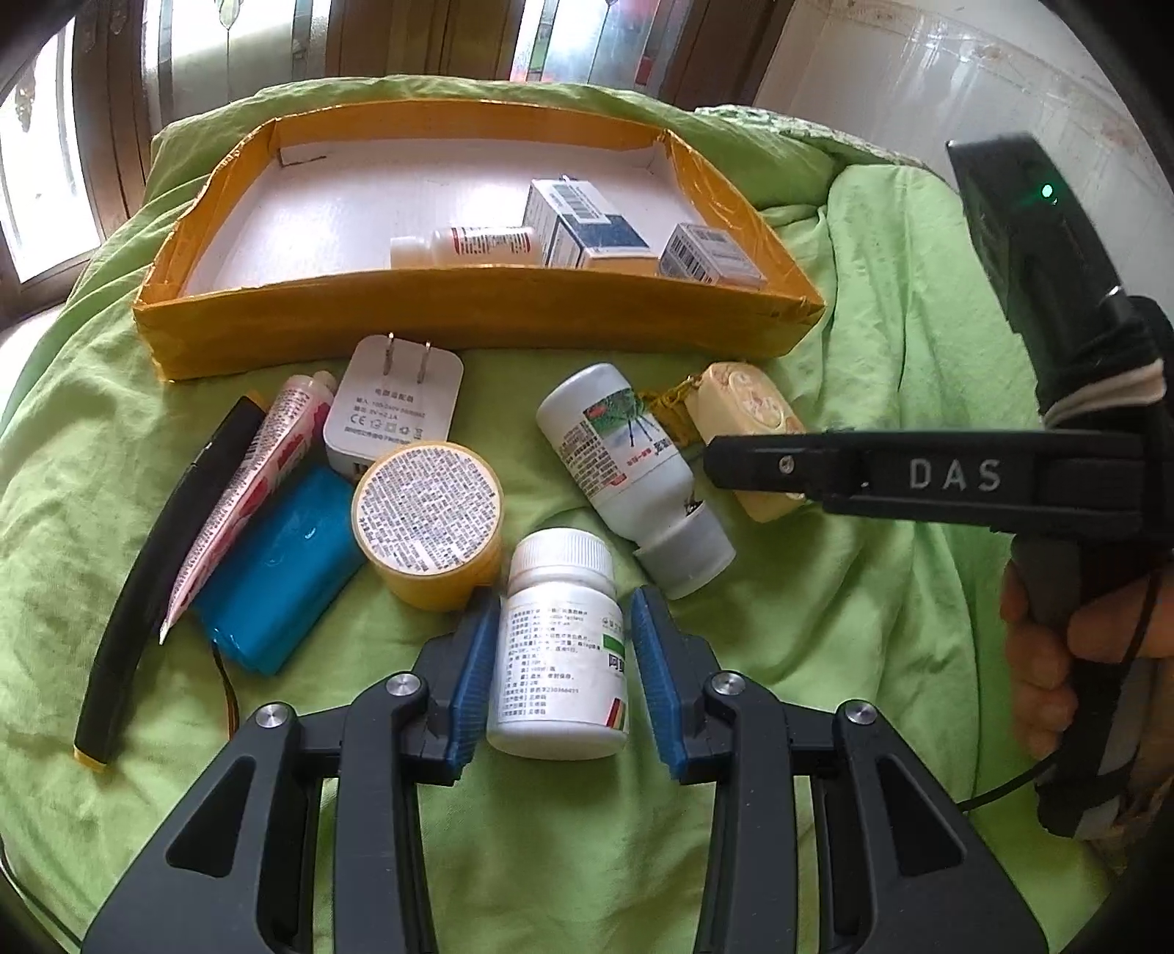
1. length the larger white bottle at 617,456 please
79 millimeters.
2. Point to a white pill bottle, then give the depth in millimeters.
560,646, 92 millimeters
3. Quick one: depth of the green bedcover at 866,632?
139 millimeters.
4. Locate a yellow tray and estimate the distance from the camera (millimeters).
469,323, 156 millimeters
